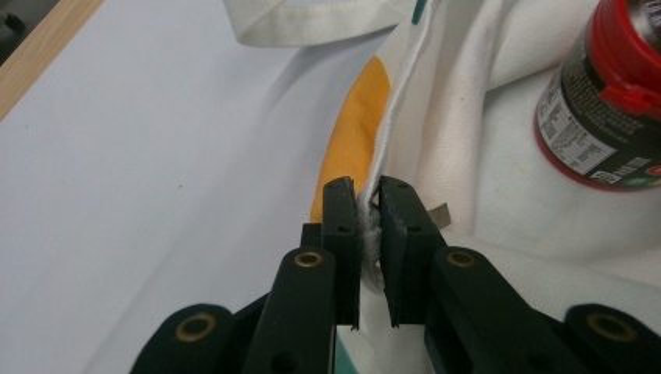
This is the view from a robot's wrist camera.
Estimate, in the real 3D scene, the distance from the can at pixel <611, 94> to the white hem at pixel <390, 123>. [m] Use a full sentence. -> The Euclidean distance from the can at pixel <611, 94> to the white hem at pixel <390, 123> measures 0.070m.
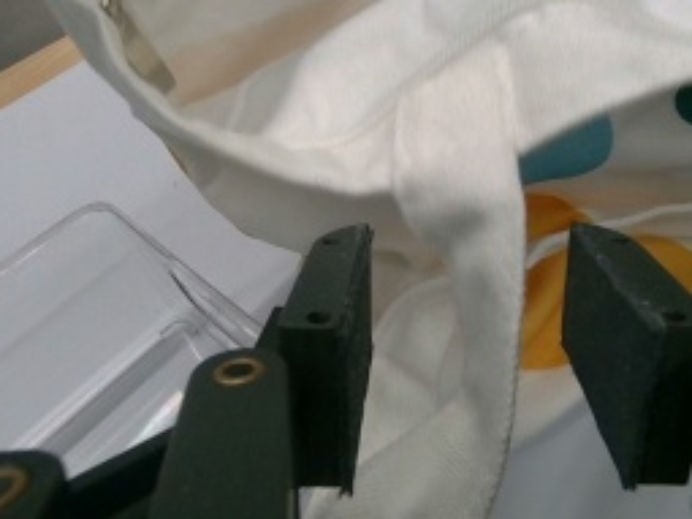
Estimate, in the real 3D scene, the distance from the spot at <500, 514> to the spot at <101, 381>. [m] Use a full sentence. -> The Euclidean distance from the spot at <500, 514> to the spot at <101, 381> measures 0.177m.
